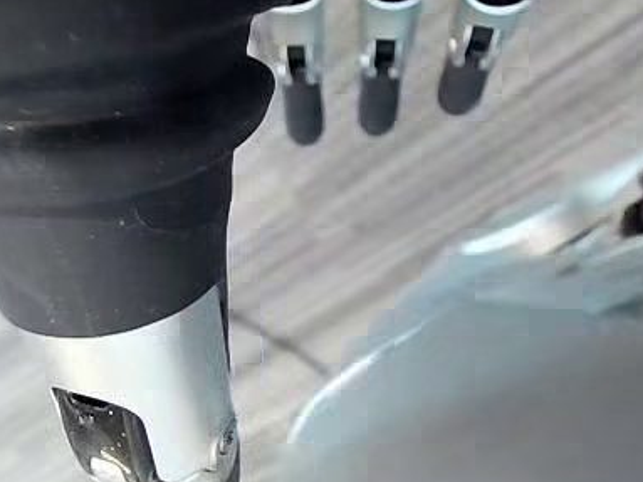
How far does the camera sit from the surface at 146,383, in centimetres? Roughly 7.8cm.
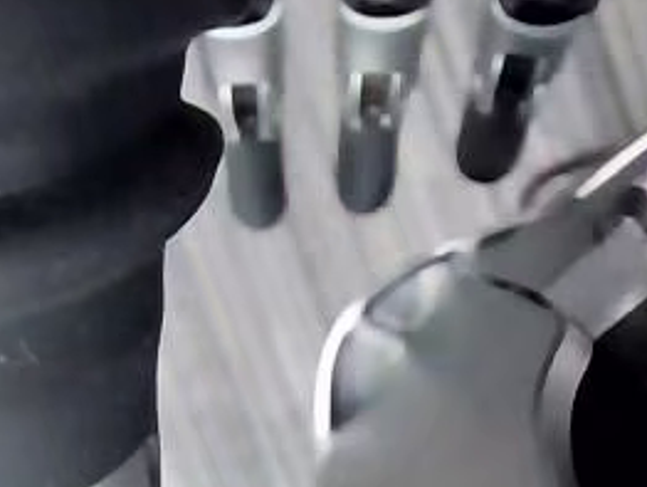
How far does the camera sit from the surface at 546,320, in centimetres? Roughly 16.8cm.
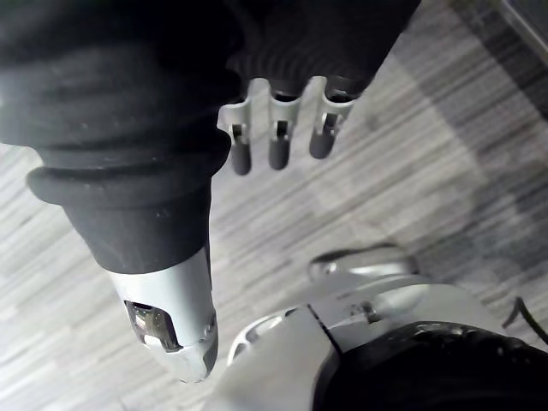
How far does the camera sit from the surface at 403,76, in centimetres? Roughly 57.6cm.
